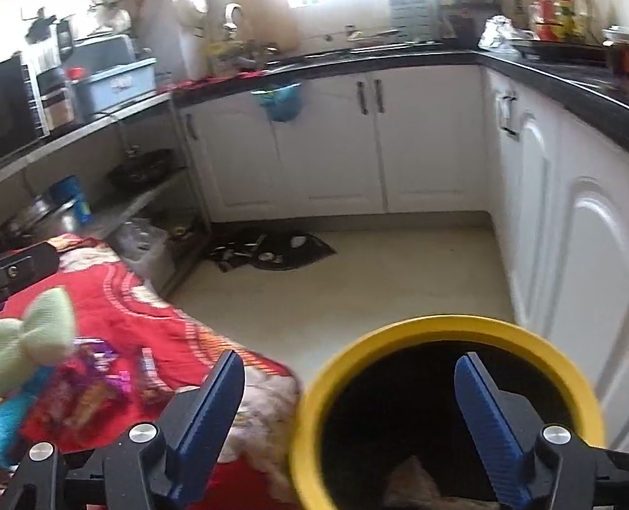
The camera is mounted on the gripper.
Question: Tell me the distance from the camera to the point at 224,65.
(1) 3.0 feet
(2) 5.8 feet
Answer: 2

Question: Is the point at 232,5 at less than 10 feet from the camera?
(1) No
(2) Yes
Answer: 2

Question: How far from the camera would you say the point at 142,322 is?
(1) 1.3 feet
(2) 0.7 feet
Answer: 1

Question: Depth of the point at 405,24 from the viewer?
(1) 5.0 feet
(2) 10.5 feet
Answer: 1

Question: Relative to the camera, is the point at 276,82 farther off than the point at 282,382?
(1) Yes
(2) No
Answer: 1

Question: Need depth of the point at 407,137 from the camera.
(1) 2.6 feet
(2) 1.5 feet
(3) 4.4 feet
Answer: 3

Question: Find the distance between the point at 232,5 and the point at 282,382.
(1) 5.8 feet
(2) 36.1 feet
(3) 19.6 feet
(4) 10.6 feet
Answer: 1

